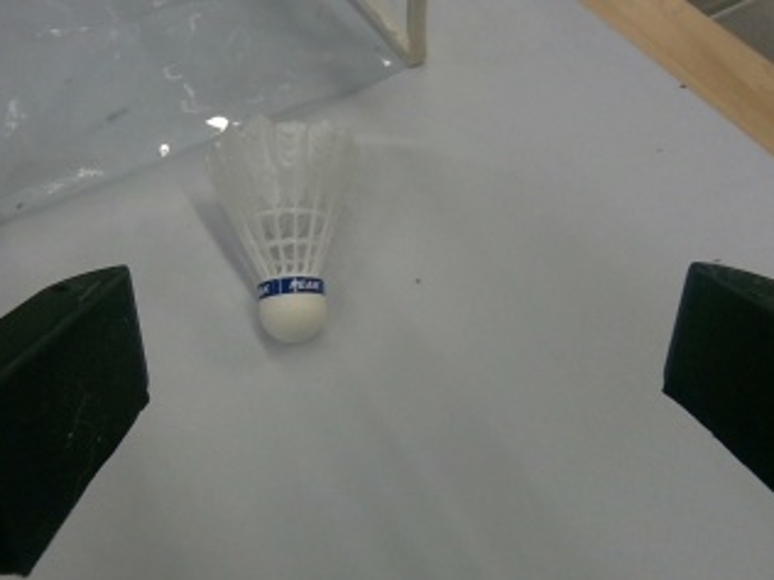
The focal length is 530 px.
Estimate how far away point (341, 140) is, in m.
0.204
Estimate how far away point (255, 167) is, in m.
0.198
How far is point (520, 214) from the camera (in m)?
0.252
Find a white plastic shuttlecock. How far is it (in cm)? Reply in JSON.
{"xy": [282, 165], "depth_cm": 19.6}
